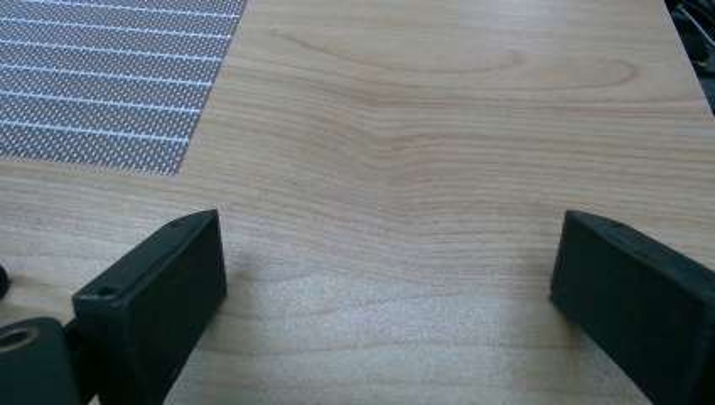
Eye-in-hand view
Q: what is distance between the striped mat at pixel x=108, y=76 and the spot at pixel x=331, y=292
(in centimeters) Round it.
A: ~12 cm
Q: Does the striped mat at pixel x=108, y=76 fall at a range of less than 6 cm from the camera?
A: no
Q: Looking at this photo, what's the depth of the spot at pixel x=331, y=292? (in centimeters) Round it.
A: Its depth is about 10 cm.
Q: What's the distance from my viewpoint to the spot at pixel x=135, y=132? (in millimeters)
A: The camera is 123 mm from the spot at pixel x=135, y=132.
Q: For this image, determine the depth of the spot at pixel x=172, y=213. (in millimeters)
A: Somewhere near 109 mm.
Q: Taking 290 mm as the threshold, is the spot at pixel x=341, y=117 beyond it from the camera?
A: no
